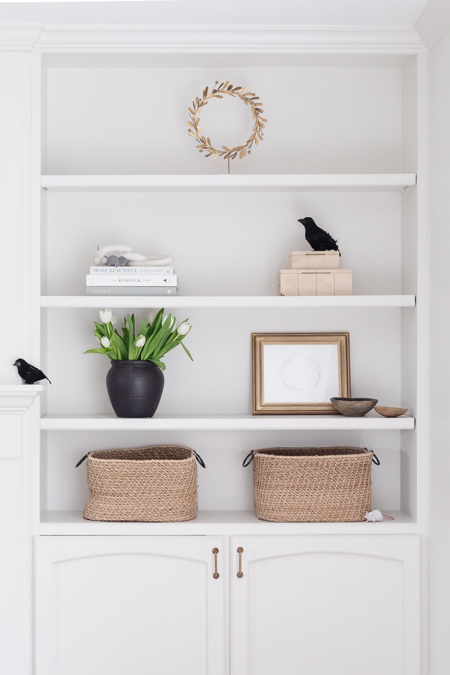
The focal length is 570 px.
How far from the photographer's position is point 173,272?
206 cm

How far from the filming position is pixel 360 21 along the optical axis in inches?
75.1

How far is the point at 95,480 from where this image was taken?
1971mm

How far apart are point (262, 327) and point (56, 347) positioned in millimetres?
786

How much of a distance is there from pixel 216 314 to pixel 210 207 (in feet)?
1.34

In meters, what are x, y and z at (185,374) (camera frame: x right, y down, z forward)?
(-0.15, 0.14, 2.18)

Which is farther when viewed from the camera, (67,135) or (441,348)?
(67,135)

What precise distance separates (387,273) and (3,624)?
1.84 metres

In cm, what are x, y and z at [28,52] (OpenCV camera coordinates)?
(-68, -98, 197)

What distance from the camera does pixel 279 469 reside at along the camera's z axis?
1969 millimetres

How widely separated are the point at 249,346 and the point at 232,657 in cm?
107

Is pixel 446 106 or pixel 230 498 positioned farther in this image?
pixel 230 498

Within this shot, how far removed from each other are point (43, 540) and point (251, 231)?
1328 mm

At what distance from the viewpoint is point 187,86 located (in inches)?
85.7

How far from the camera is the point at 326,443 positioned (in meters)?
2.19

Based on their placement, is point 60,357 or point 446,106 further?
point 60,357

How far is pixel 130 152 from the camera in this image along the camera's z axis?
2.19 m

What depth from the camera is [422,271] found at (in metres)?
1.97

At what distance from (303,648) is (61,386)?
126 centimetres

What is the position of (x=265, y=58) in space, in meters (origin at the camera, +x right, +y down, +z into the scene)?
(0.15, -1.00, 2.06)

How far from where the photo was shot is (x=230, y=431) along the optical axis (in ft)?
7.14
